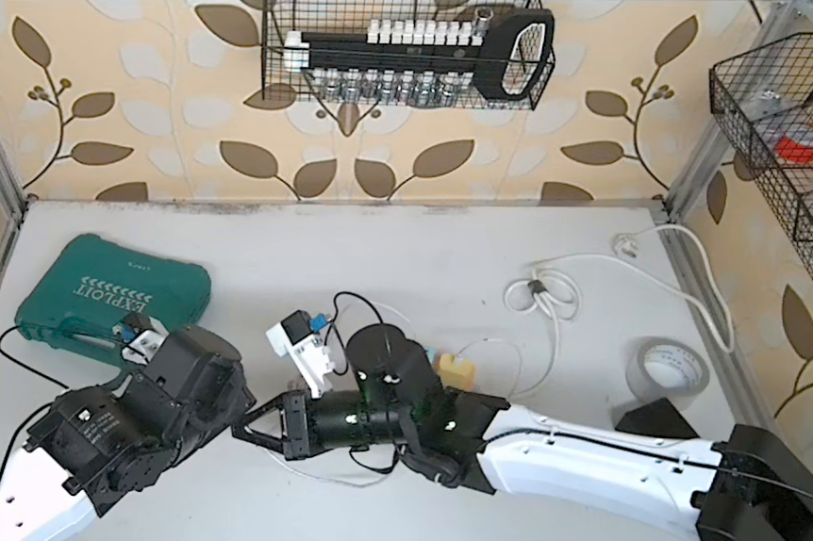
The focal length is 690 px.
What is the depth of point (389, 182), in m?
1.233
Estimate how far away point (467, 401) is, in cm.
65.2
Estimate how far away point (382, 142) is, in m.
1.168
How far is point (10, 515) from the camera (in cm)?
46.2
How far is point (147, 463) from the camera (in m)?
0.502
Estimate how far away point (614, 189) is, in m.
1.234
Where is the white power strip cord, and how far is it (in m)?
(672, 253), 1.181 m
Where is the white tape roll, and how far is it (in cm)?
(656, 368), 100.8 cm
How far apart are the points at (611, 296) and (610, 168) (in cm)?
25.2
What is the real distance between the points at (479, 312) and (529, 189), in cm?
29.2
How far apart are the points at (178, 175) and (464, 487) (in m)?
0.791
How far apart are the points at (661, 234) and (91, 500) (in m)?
1.075
